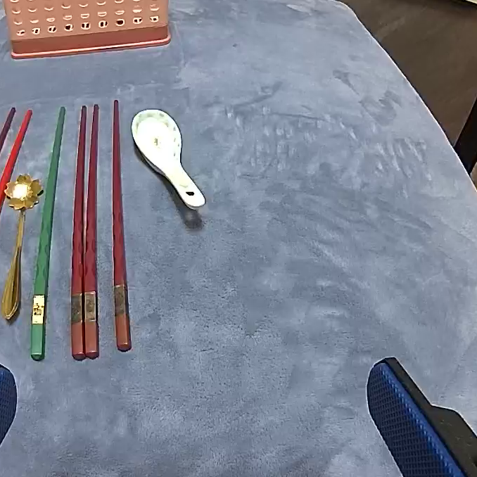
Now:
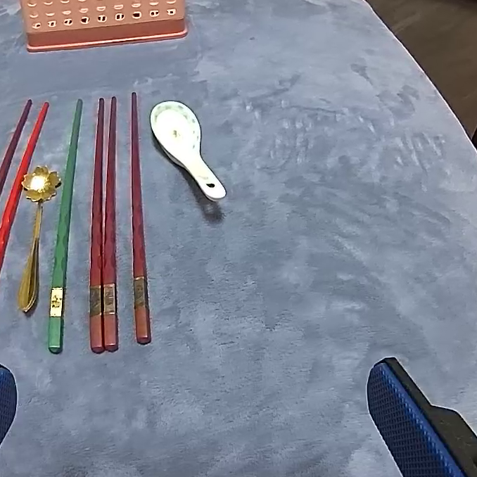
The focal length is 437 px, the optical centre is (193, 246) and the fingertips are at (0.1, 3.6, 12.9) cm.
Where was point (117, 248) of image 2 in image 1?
[98, 256]
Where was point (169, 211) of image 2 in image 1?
[150, 219]
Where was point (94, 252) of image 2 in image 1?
[76, 260]
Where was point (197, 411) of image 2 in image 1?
[177, 417]
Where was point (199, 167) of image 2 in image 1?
[179, 176]
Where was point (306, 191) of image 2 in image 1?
[286, 198]
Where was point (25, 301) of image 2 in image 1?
[8, 309]
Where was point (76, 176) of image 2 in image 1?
[58, 184]
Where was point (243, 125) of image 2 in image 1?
[224, 132]
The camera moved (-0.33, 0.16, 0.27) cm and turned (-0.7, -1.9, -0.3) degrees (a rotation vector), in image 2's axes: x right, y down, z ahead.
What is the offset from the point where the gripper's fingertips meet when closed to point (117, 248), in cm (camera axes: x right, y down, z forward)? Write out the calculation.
Same point in image 1: (98, 256)
Lens distortion: small
With the camera's turn undone = (98, 256) rotated by (0.7, 1.9, 0.3) degrees = (113, 250)
Disparity in x = 113 - 117 = -4 px, too small to triangulate
Depth ≈ 27.4 cm
Right of the camera = (x - centre x) * depth / focal length = (117 - 193) * 27.4 / 437 = -4.8 cm
Down from the camera = (y - centre y) * depth / focal length = (248 - 246) * 27.4 / 437 = 0.1 cm
From the fingertips = (right, down, depth) - fingertips = (-4.8, 0.1, 27.4) - (0.1, 3.6, 12.9) = (-4.9, -3.5, 14.5) cm
Between the fingers? no
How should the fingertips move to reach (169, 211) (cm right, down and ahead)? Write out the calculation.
Same point in image 1: (150, 219)
Lens distortion: small
With the camera's turn undone = (150, 219) rotated by (0.7, 1.9, 0.3) degrees = (165, 214)
Disparity in x = 165 - 169 = -4 px, too small to triangulate
Depth ≈ 29.4 cm
Right of the camera = (x - centre x) * depth / focal length = (169 - 193) * 29.4 / 437 = -1.6 cm
Down from the camera = (y - centre y) * depth / focal length = (211 - 246) * 29.4 / 437 = -2.4 cm
From the fingertips = (right, down, depth) - fingertips = (-1.6, -2.4, 29.4) - (0.1, 3.6, 12.9) = (-1.7, -6.0, 16.5) cm
Between the fingers? no
